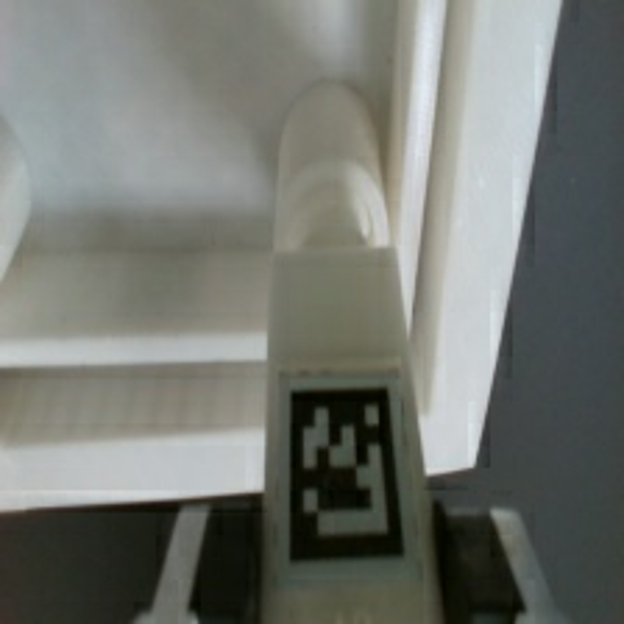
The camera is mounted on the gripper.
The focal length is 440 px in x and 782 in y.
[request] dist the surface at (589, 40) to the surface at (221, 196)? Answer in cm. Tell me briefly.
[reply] That's roughly 12.1 cm.
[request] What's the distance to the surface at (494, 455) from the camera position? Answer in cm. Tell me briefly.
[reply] It's 21.3 cm away.
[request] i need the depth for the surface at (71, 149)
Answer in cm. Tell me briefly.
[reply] Somewhere near 14.3 cm.
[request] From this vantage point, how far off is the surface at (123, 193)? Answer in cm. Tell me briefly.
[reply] Roughly 14.9 cm from the viewpoint.
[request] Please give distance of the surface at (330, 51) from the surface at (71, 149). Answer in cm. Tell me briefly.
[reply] That's roughly 8.5 cm.
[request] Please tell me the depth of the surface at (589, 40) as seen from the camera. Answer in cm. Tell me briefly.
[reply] It's 13.8 cm away.
